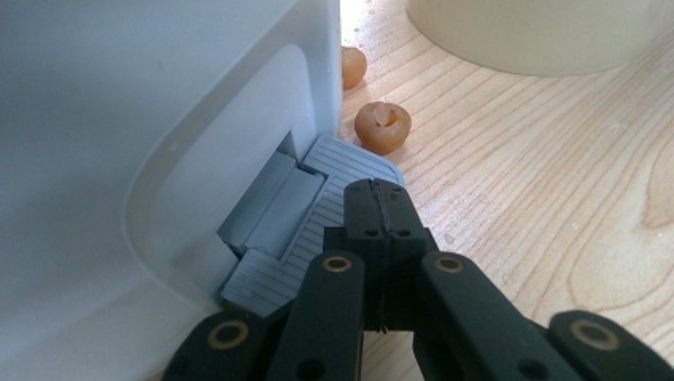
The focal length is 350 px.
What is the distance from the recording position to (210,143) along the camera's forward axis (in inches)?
2.61

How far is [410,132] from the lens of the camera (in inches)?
5.93

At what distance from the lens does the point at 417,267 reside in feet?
0.248

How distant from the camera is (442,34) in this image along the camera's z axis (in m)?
0.174

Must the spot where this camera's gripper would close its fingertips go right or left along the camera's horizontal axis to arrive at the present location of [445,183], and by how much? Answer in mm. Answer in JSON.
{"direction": "right", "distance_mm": 33}

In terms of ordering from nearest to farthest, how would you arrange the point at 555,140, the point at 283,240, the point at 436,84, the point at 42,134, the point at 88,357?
the point at 42,134 < the point at 88,357 < the point at 283,240 < the point at 555,140 < the point at 436,84

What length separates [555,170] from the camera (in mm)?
135

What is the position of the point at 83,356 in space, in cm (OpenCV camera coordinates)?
(-4.6, 3.0, 6.2)

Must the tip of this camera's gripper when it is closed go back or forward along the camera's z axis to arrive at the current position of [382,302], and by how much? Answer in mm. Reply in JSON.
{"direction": "back", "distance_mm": 35}

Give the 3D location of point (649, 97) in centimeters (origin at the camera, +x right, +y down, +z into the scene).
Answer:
(13.7, -4.1, 15.1)

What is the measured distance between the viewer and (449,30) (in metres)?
0.170

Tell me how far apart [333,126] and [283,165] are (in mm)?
24

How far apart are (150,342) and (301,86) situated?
7.5 cm

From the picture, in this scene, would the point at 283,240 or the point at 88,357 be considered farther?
the point at 283,240

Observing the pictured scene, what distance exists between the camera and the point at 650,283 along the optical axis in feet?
0.362

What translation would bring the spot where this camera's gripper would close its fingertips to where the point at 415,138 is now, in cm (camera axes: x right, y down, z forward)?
(2.4, -3.0, 3.5)

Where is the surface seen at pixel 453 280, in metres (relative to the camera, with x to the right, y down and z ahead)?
(0.022, 0.017, 0.065)

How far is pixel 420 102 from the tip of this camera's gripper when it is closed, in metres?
0.073

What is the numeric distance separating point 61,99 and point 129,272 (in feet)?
0.102

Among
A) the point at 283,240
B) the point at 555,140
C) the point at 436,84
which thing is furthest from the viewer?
the point at 436,84

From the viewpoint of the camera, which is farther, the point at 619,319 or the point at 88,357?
the point at 619,319

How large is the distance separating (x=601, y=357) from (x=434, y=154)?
10.2 centimetres

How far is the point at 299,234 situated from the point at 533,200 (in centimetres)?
9.0

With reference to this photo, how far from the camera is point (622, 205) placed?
0.125m

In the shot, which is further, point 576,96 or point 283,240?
point 576,96

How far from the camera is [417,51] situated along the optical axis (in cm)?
17.9

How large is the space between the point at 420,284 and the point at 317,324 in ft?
0.085
